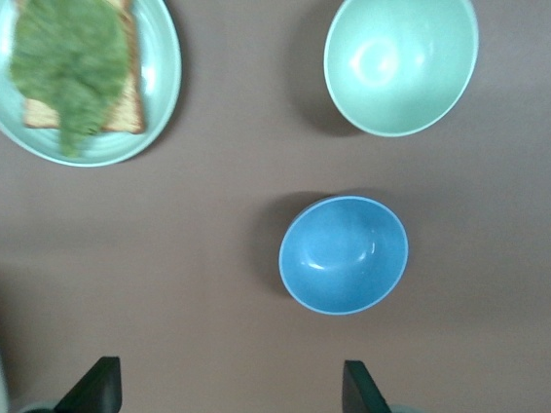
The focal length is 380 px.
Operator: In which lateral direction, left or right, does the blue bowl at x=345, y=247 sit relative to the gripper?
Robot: The blue bowl at x=345, y=247? right.
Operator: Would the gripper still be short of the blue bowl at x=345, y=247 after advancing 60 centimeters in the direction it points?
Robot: No.
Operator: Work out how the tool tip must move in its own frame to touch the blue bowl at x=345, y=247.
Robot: Go 11.2 centimeters to the right, 2.7 centimeters up and 27.5 centimeters forward.
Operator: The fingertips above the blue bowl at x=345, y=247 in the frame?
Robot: No.
